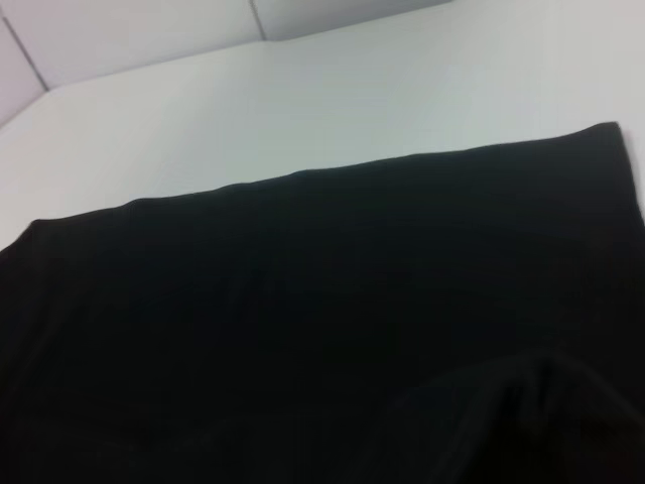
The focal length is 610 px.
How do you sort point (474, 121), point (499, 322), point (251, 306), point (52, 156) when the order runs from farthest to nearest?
point (52, 156), point (474, 121), point (251, 306), point (499, 322)

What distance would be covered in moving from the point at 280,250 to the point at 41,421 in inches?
7.29

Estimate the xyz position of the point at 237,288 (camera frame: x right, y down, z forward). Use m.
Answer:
(-0.063, 0.031, 0.419)

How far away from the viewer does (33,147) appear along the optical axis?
0.792 m

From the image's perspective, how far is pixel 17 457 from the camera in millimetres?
355

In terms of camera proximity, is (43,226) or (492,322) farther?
(43,226)

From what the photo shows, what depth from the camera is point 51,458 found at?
0.345 metres

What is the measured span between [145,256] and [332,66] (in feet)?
1.116

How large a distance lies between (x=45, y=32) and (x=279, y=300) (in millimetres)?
730

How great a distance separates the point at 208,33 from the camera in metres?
0.853

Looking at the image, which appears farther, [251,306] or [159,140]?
[159,140]

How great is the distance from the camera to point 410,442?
284 mm

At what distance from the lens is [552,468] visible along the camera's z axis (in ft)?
0.865

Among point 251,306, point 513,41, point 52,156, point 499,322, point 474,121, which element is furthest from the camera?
point 52,156

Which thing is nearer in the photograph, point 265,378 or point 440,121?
point 265,378

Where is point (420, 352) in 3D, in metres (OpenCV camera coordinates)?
(0.049, 0.058, 0.327)

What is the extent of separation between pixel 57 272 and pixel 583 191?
40.6 cm

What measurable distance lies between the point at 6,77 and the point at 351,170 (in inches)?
26.36

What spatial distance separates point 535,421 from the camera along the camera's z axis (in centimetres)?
27.5

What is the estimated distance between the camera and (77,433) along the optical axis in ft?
1.169

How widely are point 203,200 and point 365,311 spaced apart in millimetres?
233

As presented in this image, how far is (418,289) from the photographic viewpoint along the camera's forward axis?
36.5cm

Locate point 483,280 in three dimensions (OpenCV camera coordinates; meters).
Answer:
(0.090, 0.021, 0.355)
